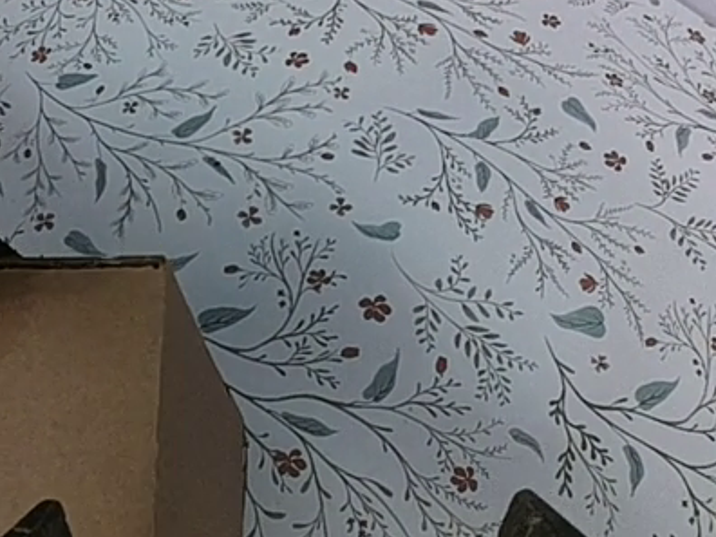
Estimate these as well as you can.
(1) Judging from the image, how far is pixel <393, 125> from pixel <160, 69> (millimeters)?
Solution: 175
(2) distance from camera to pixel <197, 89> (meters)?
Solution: 0.408
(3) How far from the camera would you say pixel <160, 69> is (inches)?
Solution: 16.4
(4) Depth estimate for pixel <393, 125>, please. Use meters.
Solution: 0.400
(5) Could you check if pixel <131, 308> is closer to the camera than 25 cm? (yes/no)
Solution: yes
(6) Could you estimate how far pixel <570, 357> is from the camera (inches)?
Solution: 13.1
